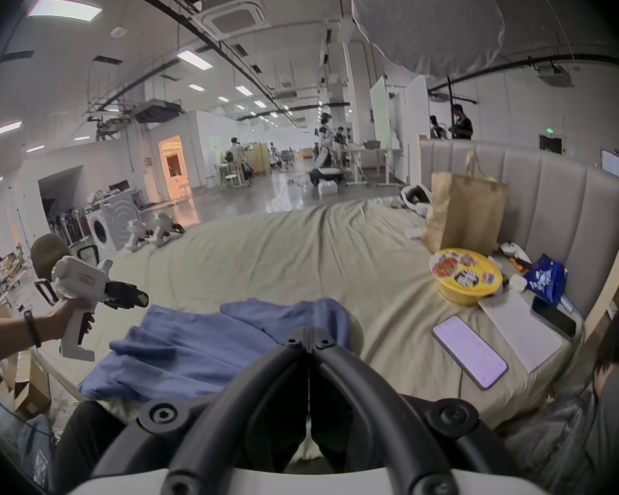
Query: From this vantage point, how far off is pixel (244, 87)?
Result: ~587.8 centimeters
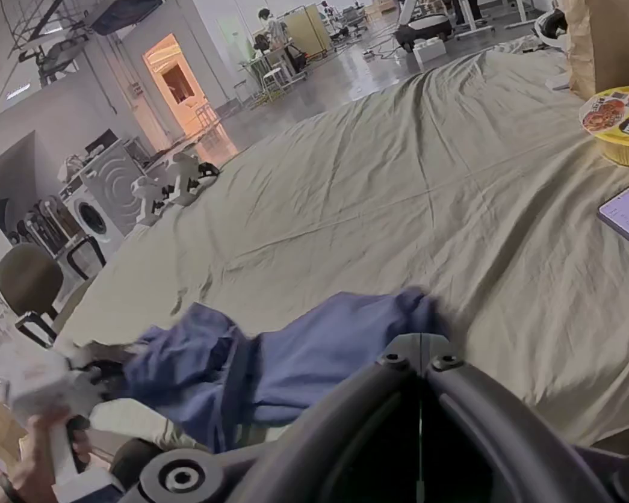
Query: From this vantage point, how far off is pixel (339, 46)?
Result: ~629.7 centimeters
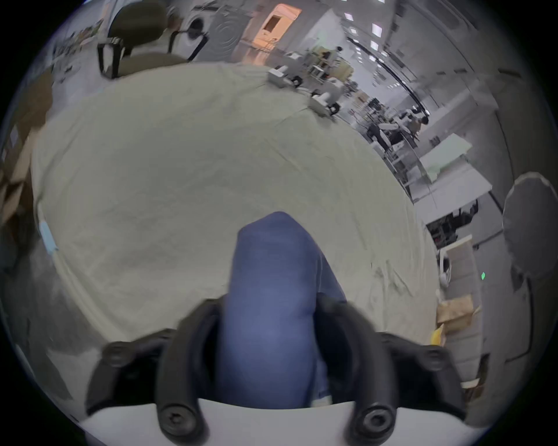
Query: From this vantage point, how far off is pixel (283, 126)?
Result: ~36.8 centimeters
